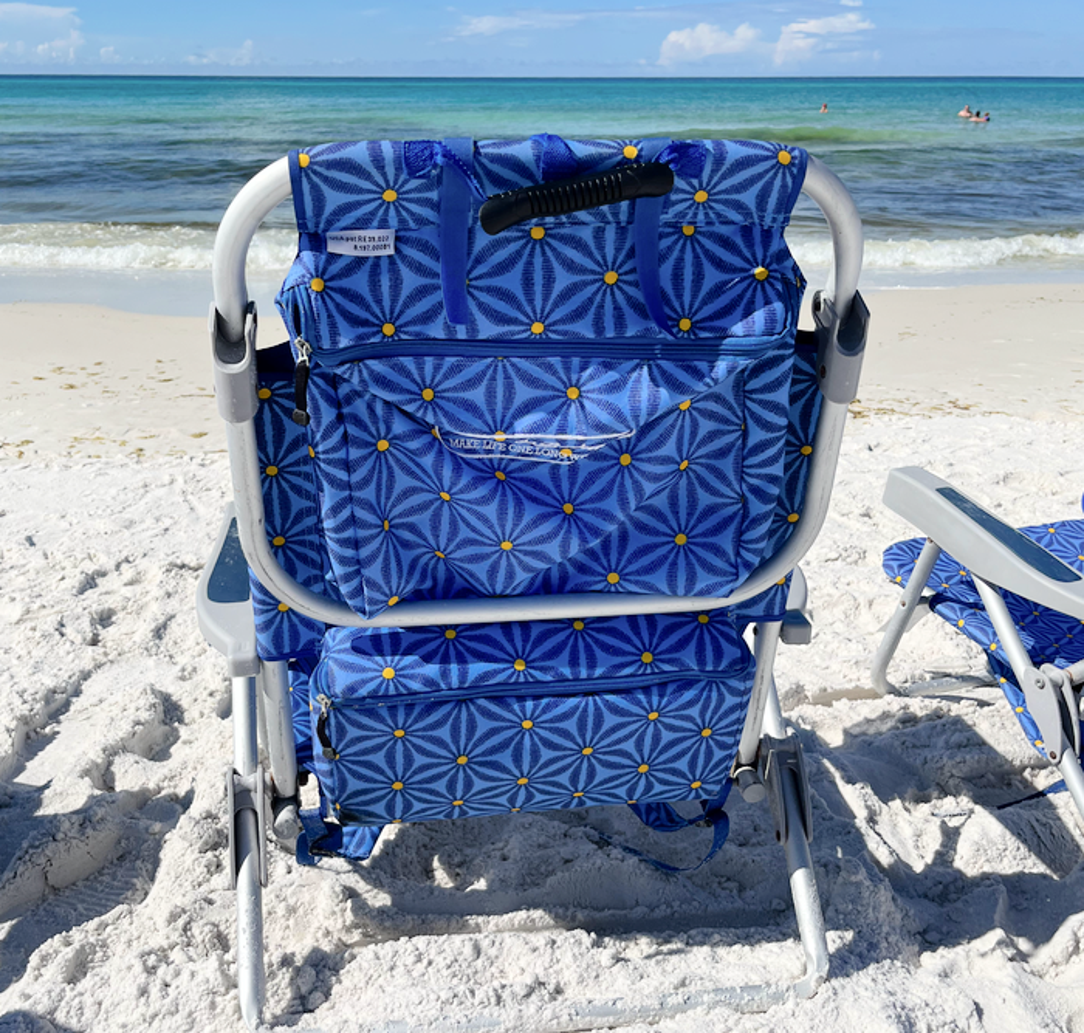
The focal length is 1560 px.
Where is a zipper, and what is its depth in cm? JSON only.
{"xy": [541, 349], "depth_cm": 138.0}
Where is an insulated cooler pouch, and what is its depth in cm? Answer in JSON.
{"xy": [530, 717], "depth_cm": 156.7}
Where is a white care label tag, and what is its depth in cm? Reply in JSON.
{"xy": [361, 242], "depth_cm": 132.9}
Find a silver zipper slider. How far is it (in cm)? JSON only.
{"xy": [301, 381], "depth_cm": 135.8}
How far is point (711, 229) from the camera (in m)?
1.37
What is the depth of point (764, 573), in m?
1.53
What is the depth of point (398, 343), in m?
1.36
